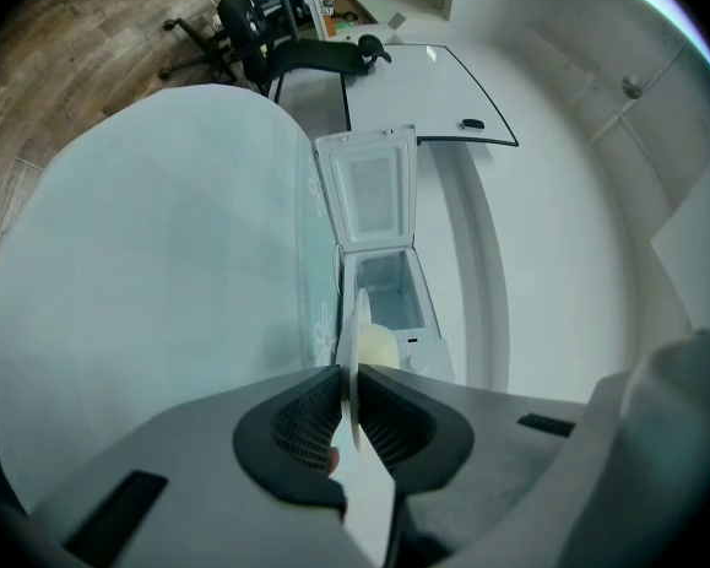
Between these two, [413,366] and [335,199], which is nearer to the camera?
[413,366]

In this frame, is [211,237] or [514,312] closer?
[211,237]

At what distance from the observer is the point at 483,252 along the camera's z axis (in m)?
0.917

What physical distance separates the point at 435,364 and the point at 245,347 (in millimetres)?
350

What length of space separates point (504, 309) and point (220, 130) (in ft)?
3.687

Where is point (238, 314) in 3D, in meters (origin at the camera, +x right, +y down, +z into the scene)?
(-0.097, 0.026, 0.138)

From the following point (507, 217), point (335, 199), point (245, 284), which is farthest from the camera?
point (507, 217)

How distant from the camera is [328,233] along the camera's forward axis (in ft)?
1.634

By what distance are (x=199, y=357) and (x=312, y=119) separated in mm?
1553

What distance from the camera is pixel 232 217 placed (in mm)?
136

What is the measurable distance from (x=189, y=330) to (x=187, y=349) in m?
0.011

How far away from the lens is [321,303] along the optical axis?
0.380 m

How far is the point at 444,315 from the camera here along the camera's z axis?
0.942 metres

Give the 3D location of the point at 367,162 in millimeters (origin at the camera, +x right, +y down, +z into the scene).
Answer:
(33, -309, 418)

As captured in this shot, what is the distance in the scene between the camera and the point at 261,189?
18.2 cm

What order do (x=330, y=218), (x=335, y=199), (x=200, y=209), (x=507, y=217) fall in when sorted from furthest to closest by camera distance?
(x=507, y=217)
(x=330, y=218)
(x=335, y=199)
(x=200, y=209)

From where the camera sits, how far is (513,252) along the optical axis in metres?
0.769

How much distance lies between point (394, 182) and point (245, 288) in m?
0.459

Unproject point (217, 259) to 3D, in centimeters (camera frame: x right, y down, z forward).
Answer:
(-10.3, -1.8, 11.9)

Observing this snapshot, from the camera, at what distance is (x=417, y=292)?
49.9cm

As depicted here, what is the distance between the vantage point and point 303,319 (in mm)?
279

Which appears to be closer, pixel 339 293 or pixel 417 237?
pixel 339 293

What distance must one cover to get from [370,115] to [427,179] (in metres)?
0.490
